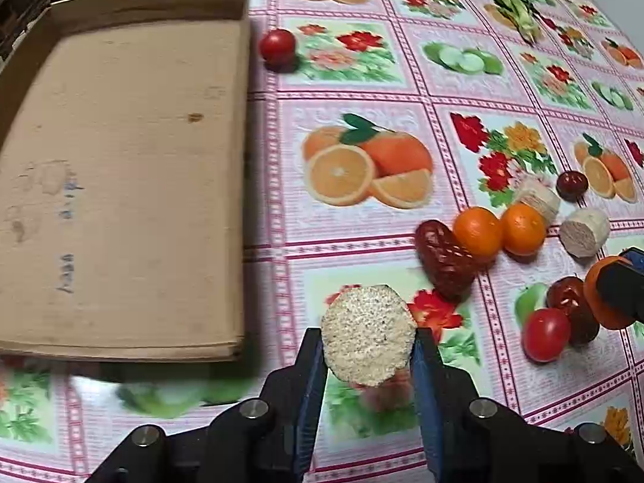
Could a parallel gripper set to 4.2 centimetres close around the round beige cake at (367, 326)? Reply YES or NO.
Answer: YES
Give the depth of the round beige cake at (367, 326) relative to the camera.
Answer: 11.0 centimetres
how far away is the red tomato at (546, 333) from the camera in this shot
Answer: 19.5 centimetres
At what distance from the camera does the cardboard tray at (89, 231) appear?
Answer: 16.9 centimetres
